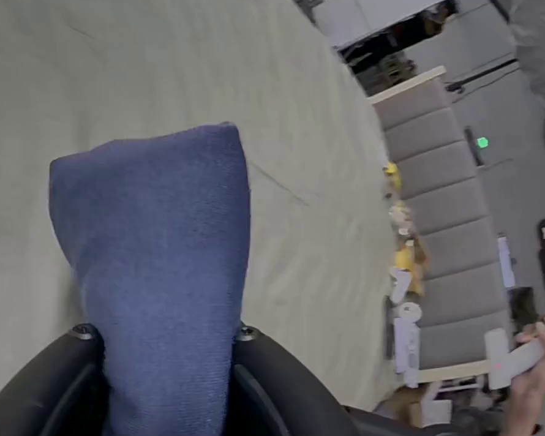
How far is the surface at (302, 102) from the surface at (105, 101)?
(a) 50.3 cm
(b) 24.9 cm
(a)
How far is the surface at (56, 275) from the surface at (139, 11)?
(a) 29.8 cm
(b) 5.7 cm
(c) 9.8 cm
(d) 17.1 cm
(a)
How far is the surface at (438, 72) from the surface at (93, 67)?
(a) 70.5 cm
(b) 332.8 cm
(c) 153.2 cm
(c)
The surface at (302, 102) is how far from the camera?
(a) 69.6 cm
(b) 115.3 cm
(a)
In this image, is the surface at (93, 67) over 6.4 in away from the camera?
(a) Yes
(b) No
(a)
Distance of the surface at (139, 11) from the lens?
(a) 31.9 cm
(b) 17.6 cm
(a)
